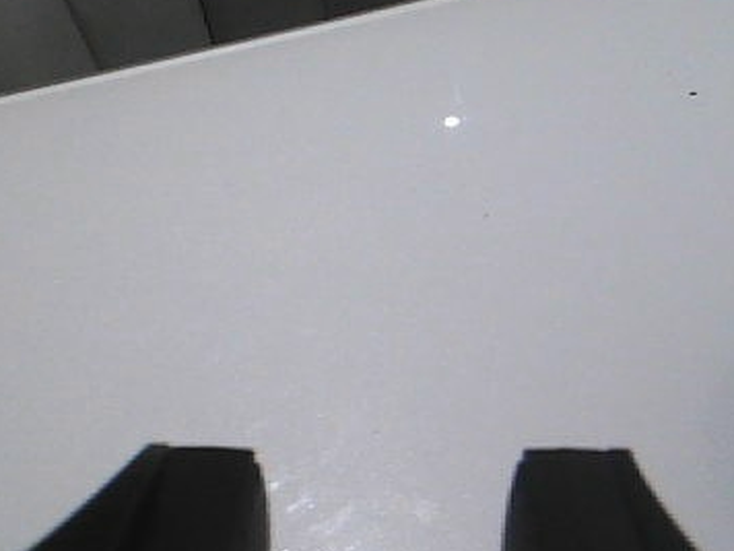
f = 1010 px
Of the surface at column 201, row 67 and the surface at column 260, row 287, the camera is farther from the surface at column 201, row 67.
Of the surface at column 403, row 374 and the surface at column 159, row 277, the camera is farther from the surface at column 159, row 277.
Of the surface at column 497, row 496 and the surface at column 69, row 403, the camera is farther from the surface at column 69, row 403.
From where the picture was taken, the surface at column 44, row 360 is about 0.578 m away.
The surface at column 69, row 403 lies at a distance from the surface at column 201, row 67 of about 0.315 m.
As the crow flies, the surface at column 497, row 496 to the surface at column 260, row 287 is 0.199 m.
